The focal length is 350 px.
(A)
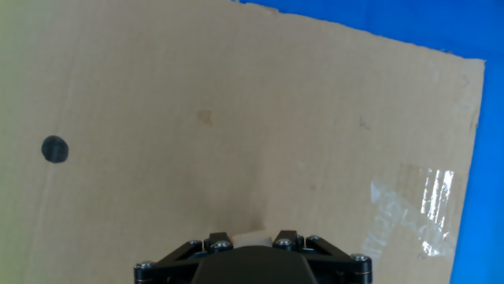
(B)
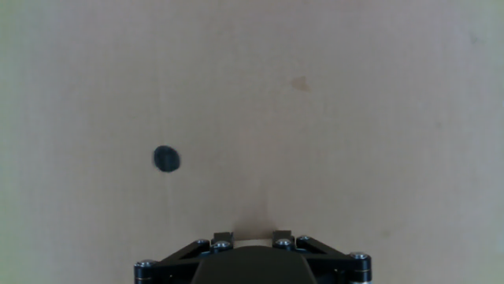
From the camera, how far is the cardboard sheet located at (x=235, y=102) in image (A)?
I'd estimate 30.4 centimeters.

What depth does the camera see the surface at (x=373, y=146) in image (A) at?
31.3 centimeters.

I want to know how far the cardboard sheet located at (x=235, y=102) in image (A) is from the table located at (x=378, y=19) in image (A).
The distance is about 15.0 centimeters.

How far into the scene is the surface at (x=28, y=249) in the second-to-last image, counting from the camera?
About 28.5 centimeters from the camera.

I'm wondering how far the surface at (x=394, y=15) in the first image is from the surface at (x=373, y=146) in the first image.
Approximately 12.0 centimeters.

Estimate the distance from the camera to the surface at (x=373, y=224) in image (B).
That's 24.9 centimeters.

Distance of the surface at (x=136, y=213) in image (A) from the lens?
I'd estimate 29.3 centimeters.

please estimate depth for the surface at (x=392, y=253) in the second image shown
Estimated at 24.9 centimeters.

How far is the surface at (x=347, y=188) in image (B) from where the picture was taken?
About 24.8 centimeters.

